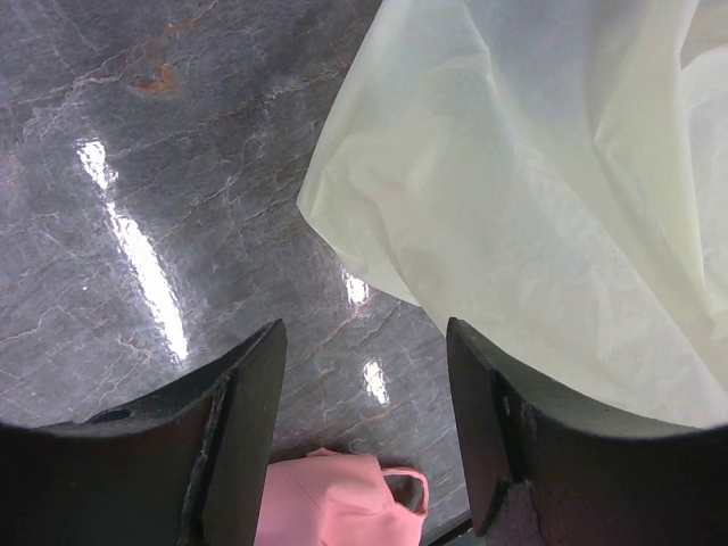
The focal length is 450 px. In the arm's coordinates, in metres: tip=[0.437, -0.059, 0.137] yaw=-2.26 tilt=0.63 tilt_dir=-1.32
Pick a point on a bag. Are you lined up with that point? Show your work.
Bag: at (330, 499)
Spot straight below the gripper: (281, 232)
Error right in the image ≈ 0.007 m
Error up in the image ≈ -0.165 m
Image right, in the arm's axes = (cos(yaw), sin(yaw)) = (cos(-2.26), sin(-2.26)) = (-0.636, -0.772)
Image up, in the arm's axes = (-sin(yaw), cos(yaw)) = (0.772, -0.636)
Move = error right × image right + error up × image up = 0.007 × (-0.636, -0.772) + (-0.165) × (0.772, -0.636) = (-0.132, 0.100) m
New position = tip + move = (0.437, -0.059) + (-0.132, 0.100) = (0.305, 0.041) m
Distance to move = √((-0.132)² + 0.100²) = 0.166 m
Lined up (within 0.02 m)? 0.166 ≥ 0.02, so no
